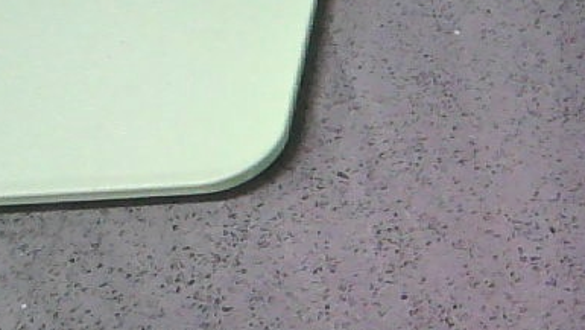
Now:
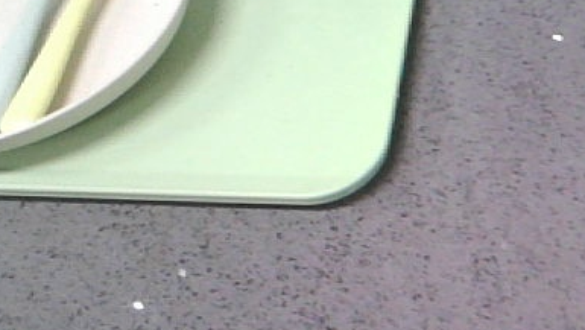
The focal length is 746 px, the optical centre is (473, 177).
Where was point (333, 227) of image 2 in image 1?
[231, 215]
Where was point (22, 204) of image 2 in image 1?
out of view
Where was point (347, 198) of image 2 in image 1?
[245, 185]
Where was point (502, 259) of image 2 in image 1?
[404, 227]
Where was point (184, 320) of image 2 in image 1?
[72, 315]
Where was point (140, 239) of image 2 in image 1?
[28, 243]
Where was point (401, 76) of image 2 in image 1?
[303, 75]
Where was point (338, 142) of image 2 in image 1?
[237, 137]
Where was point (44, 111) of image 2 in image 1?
out of view
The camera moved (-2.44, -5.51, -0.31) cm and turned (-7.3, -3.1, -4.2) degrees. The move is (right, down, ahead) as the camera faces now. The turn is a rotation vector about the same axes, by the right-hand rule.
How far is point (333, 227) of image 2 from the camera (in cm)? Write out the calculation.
Match in image 1: (231, 215)
Lens distortion: small
Without the rotation = (231, 215) rotated by (7.3, 3.1, 4.2) degrees = (276, 104)
Shift in y = 104 - 227 = -123 px
Pixels from centre = 104 - 177 = -73 px
Depth = (focal length * move down - pixels from centre * move ahead) / shift = (746 * (-5.51) - (-73) * (-0.31)) / (-123) = (-4110.46 - 22.63) / (-123) = -4133.09 / (-123) = 33.6 cm
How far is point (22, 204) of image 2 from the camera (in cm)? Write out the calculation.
Match in image 1: out of view, so can't triangulate
Depth by eye ~ 35.2 cm
